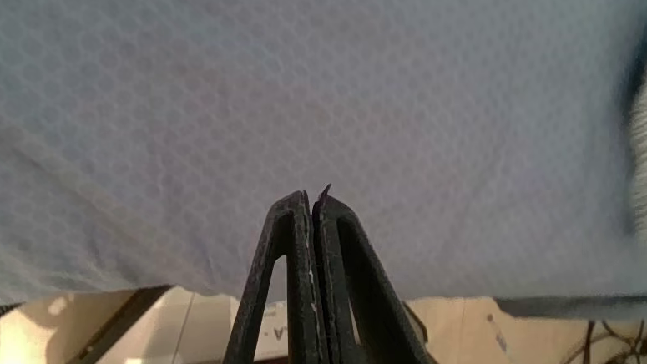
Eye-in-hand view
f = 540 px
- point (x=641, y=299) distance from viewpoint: 46.9 centimeters
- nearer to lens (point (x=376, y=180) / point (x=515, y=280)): point (x=376, y=180)
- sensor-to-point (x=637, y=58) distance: 31.1 centimeters
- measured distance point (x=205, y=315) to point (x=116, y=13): 41.7 centimeters
